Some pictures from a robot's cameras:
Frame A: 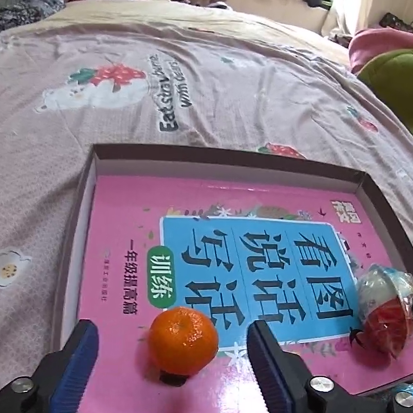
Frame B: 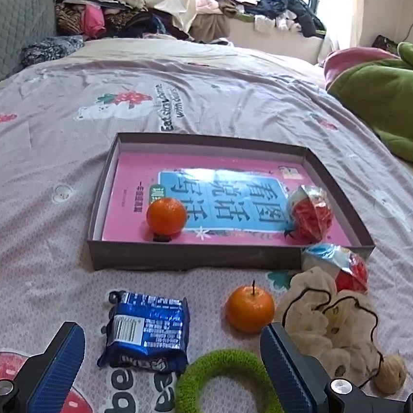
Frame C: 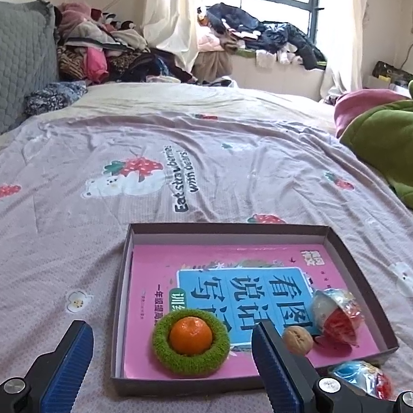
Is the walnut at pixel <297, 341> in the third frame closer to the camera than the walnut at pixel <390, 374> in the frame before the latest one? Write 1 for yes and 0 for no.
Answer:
0
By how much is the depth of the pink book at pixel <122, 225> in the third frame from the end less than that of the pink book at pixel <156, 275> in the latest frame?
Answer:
13.3 cm
